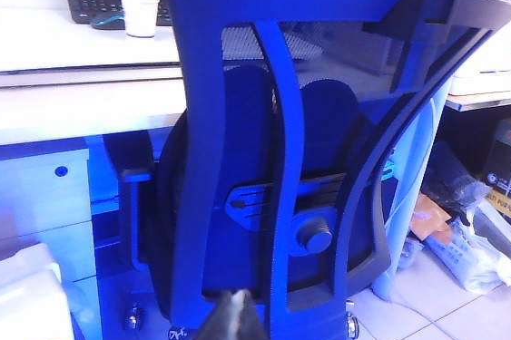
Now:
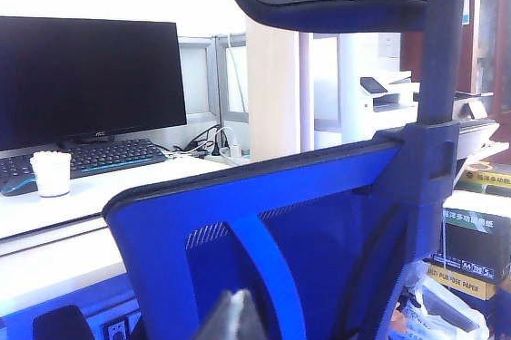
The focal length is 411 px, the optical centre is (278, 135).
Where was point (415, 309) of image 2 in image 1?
[462, 227]
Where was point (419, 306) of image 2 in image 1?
[468, 225]
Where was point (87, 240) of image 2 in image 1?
[166, 86]
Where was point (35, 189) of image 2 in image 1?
[122, 28]
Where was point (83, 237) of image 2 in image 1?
[162, 82]
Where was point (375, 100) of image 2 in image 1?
out of view
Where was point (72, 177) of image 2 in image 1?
[157, 23]
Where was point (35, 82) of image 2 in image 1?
out of view
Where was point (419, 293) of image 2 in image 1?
[471, 213]
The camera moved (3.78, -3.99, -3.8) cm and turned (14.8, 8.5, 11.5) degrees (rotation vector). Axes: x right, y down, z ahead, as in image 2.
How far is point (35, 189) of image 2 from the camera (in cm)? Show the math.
Match in image 1: (122, 28)
Lens distortion: small
With the camera's turn undone = (122, 28) rotated by (-14.8, -8.5, -11.5) degrees = (44, 173)
Disparity in y = 173 - 189 = -16 px
Pixels from centre = 173 - 135 = 38 px
Depth = (focal length * move down - pixels from centre * move ahead) / disparity = (411 * (-3.99) - 38 * (-3.8)) / (-16) = (-1639.89 - (-144.4)) / (-16) = -1495.49 / (-16) = 93.5 cm
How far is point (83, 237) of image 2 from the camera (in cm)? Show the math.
Match in image 1: (162, 82)
Lens distortion: small
With the camera's turn undone = (162, 82) rotated by (-14.8, -8.5, -11.5) degrees = (94, 221)
Disparity in y = 221 - 237 = -16 px
Pixels from centre = 221 - 135 = 86 px
Depth = (focal length * move down - pixels from centre * move ahead) / disparity = (411 * (-3.99) - 86 * (-3.8)) / (-16) = (-1639.89 - (-326.8)) / (-16) = -1313.09 / (-16) = 82.1 cm
